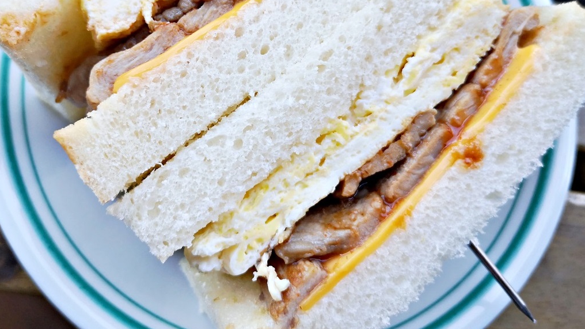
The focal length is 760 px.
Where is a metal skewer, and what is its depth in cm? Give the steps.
Position in the image: (501, 280)
Edges: (469, 242), (535, 322)
Size in pixels = √((535 - 469)² + (322 - 242)²) = 104 px
Real size ≈ 2.8 cm
Distance = focal length · real size / size in pixels = 760 · 2.8 / 104 = 20.5 cm
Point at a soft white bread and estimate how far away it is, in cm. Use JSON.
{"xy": [303, 20], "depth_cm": 18.8}
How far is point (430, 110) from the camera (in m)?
0.19
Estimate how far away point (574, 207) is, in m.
0.24
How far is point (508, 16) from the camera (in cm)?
20.0
